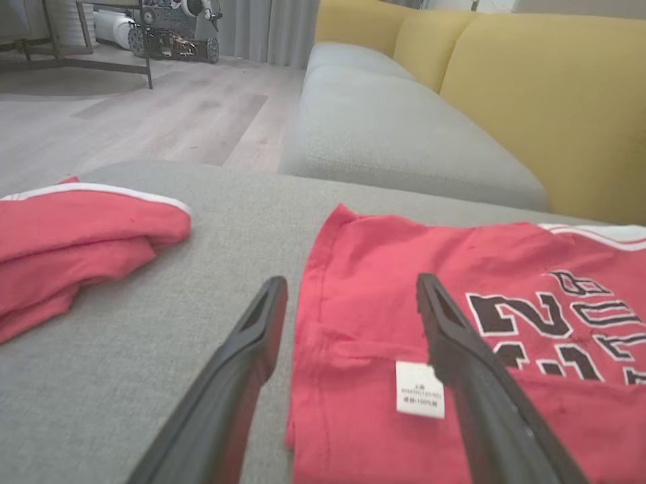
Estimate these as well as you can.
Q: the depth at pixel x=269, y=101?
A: 2.218 meters.
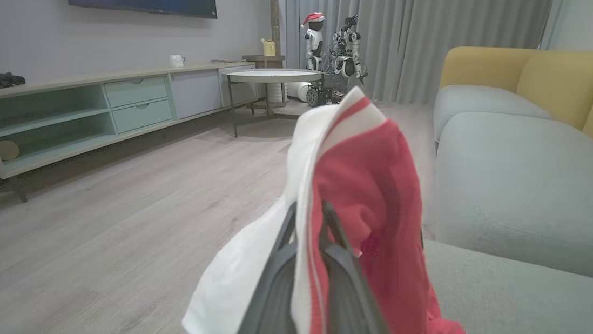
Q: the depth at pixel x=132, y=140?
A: 2.107 meters.
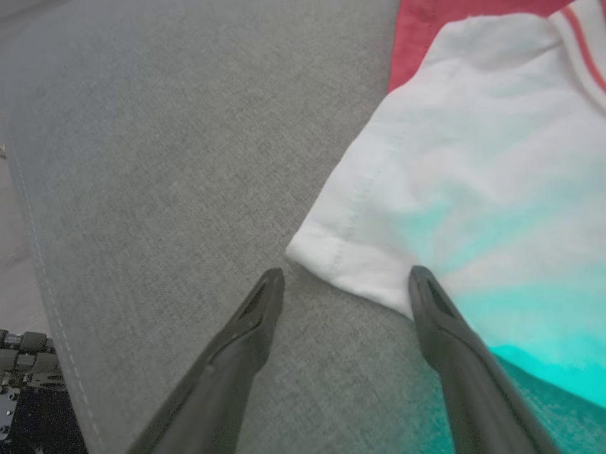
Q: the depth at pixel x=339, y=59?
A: 0.177 meters.
